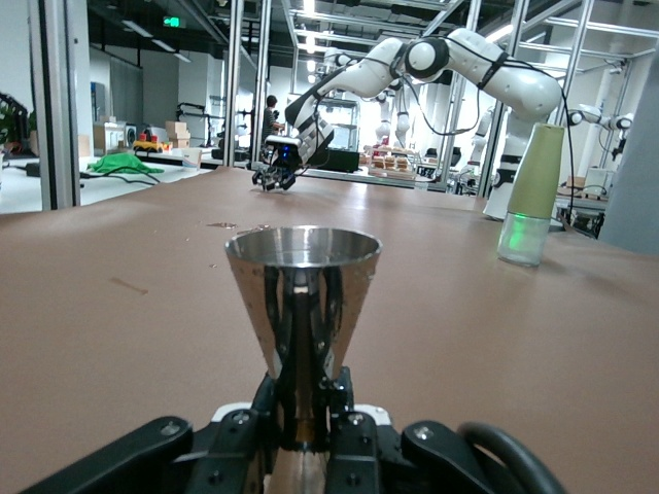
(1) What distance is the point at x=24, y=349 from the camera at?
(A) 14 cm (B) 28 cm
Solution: B
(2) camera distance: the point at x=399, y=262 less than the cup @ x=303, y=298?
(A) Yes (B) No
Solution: B
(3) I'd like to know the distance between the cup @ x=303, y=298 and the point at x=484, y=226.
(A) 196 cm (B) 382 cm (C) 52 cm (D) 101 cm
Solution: D
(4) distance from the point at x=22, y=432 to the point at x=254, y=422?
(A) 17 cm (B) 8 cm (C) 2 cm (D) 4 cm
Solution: A
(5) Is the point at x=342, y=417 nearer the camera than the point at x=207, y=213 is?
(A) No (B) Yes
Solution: B
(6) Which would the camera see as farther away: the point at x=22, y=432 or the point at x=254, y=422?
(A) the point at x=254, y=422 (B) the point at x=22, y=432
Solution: B
